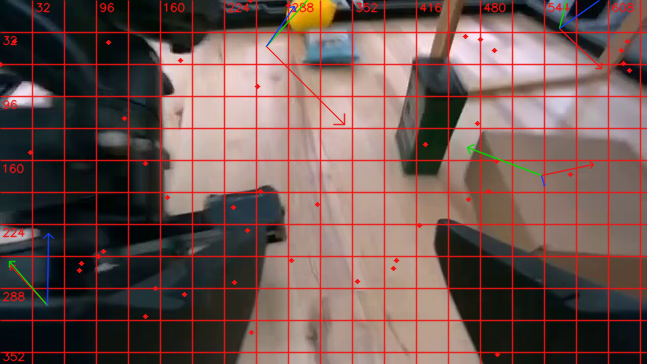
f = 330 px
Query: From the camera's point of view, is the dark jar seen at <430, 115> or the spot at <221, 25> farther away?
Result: spot at <221, 25>
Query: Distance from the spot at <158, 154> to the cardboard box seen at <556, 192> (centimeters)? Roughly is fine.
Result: 23
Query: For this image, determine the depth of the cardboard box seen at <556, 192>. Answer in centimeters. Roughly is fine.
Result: 20
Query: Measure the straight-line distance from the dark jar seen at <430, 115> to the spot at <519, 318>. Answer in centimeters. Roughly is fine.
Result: 19
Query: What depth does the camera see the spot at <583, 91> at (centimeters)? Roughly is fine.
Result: 38
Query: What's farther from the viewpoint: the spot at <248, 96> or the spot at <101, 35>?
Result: spot at <248, 96>
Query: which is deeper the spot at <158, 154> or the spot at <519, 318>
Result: spot at <158, 154>
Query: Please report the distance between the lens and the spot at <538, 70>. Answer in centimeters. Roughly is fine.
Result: 42
